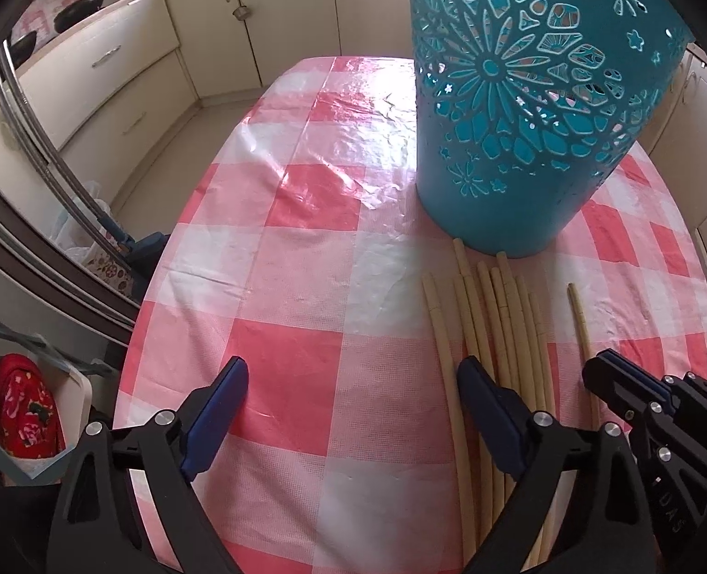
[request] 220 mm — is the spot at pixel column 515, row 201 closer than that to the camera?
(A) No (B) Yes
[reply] (B) Yes
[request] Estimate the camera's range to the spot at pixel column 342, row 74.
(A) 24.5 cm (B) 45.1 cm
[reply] (A) 24.5 cm
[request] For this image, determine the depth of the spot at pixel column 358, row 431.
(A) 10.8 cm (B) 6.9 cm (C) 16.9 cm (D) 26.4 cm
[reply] (A) 10.8 cm
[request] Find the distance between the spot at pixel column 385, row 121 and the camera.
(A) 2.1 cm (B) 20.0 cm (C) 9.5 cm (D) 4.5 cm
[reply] (B) 20.0 cm
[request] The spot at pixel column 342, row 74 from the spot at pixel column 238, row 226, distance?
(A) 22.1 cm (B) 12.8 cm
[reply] (A) 22.1 cm
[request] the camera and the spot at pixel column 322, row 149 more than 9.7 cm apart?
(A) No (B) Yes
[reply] (B) Yes
